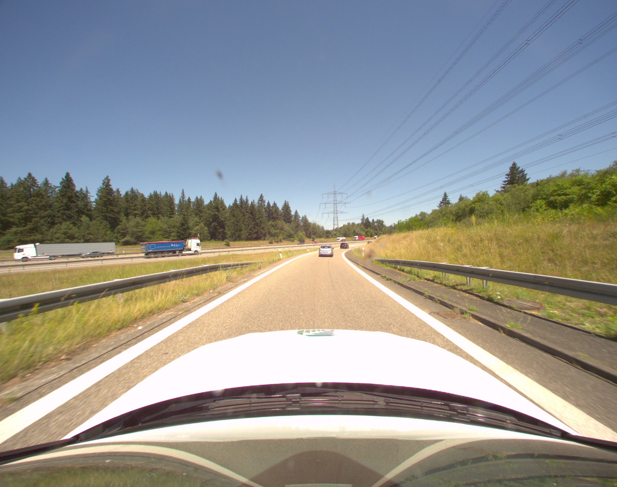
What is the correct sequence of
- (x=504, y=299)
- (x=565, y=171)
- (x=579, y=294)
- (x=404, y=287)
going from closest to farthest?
(x=579, y=294) < (x=504, y=299) < (x=404, y=287) < (x=565, y=171)

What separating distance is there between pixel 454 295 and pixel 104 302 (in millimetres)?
8366

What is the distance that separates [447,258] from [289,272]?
8.47 m

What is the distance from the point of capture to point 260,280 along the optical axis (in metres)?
9.82

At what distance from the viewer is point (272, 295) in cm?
694

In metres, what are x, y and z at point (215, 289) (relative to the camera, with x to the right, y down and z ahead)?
(-3.38, 1.60, 8.00)

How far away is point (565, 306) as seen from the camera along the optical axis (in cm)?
532

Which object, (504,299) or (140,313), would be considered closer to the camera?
(140,313)

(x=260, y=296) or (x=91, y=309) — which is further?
(x=260, y=296)

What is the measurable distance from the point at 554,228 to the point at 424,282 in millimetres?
7509

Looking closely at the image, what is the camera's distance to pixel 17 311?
330 cm

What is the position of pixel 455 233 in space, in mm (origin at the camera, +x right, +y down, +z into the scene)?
(9810, -614, 15912)

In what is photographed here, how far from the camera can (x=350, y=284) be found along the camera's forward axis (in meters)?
8.82

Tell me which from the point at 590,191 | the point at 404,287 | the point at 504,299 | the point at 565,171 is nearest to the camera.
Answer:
the point at 504,299

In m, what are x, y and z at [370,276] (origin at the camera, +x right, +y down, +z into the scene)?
(2.73, 1.63, 10.96)

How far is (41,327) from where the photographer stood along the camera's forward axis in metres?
3.18

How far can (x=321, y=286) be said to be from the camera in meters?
8.43

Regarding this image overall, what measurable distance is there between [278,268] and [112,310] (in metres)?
10.6

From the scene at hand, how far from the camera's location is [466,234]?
45.5 ft

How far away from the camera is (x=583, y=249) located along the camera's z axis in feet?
24.3

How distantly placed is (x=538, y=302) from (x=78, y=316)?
910cm

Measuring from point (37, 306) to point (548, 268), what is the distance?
1247 centimetres

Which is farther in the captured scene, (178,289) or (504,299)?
(178,289)
